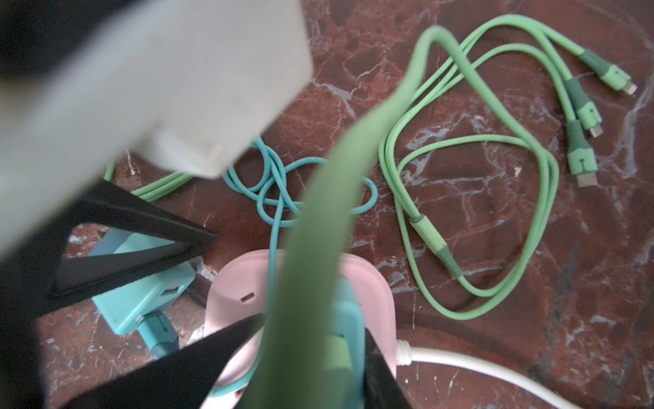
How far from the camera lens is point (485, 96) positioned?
152 millimetres

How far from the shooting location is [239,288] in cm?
11.9

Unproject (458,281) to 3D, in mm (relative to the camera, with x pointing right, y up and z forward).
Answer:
(89, -45, 146)

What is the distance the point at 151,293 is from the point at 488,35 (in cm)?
25.4

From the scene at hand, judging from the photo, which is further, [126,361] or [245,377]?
[126,361]

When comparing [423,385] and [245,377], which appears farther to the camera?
[423,385]

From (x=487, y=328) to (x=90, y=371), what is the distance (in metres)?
0.252

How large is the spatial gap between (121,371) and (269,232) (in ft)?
0.406

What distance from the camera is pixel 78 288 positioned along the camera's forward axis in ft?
0.306

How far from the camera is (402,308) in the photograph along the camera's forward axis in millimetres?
145

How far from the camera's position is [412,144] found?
0.153m

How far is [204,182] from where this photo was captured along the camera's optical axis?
0.504ft

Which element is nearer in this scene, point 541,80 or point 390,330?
point 390,330

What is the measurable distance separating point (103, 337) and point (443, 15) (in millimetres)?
302

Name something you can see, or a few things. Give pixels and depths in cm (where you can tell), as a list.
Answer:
- green cable (318,230)
- teal plug (348,318): 7.1 cm

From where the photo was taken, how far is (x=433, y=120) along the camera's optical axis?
154mm

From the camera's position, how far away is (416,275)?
14.4 centimetres

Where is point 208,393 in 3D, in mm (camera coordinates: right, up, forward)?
(-29, -47, 61)
